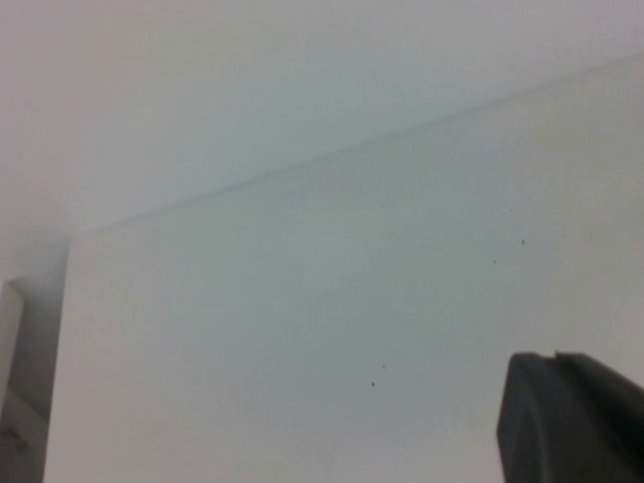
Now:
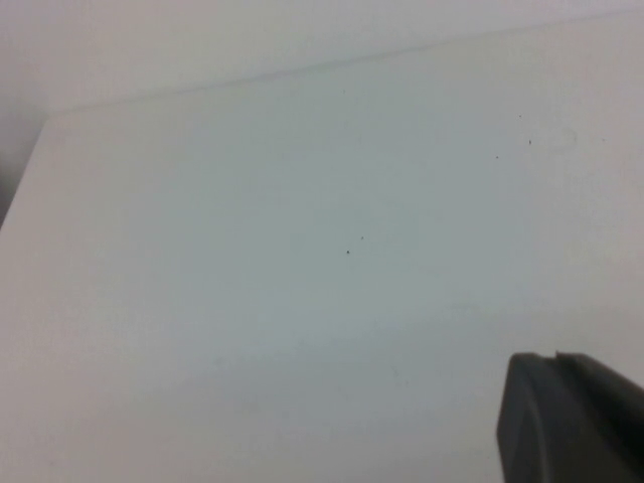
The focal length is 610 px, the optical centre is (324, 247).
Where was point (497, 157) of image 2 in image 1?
[499, 266]
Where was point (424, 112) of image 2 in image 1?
[423, 215]
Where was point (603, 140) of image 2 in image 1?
[594, 240]
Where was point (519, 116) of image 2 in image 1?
[513, 214]
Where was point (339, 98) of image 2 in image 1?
[341, 202]
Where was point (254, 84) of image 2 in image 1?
[257, 189]
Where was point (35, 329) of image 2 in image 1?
out of view
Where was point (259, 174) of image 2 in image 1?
[281, 301]
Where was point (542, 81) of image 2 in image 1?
[529, 169]
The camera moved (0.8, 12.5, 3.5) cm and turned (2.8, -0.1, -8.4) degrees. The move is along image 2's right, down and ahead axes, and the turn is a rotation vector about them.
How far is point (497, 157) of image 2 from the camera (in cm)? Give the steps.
Match in image 1: (499, 266)
Lens distortion: small
Without the rotation = (499, 266) rotated by (-2.8, 0.1, 8.4) degrees = (494, 321)
Parallax in y = 321 − 157 = 164 px
Pixels from centre = 321 − 247 = 74 px
Depth = (focal length × move down − pixels from centre × move ahead) / parallax = (610 × 12.5 − 74 × 3.5) / 164 = (7625 − 259) / 164 = 7366 / 164 = 44.9 cm
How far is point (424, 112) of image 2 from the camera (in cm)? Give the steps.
Match in image 1: (423, 215)
Lens distortion: small
Without the rotation = (423, 215) rotated by (-2.8, 0.1, 8.4) degrees = (425, 260)
Parallax in y = 260 − 112 = 148 px
Pixels from centre = 260 − 247 = 13 px
Depth = (focal length × move down − pixels from centre × move ahead) / parallax = (610 × 12.5 − 13 × 3.5) / 148 = (7625 − 45.5) / 148 = 7579.5 / 148 = 51.2 cm
